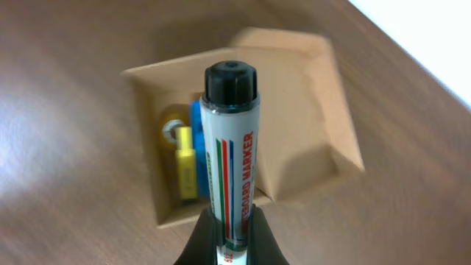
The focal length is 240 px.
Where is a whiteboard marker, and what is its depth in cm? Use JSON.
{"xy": [229, 125], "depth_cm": 6.3}
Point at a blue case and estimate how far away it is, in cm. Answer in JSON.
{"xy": [196, 136], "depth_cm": 35.9}
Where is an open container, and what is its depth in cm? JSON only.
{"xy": [294, 132], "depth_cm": 32.4}
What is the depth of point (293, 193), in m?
0.301
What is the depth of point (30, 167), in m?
0.367
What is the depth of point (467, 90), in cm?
39.4
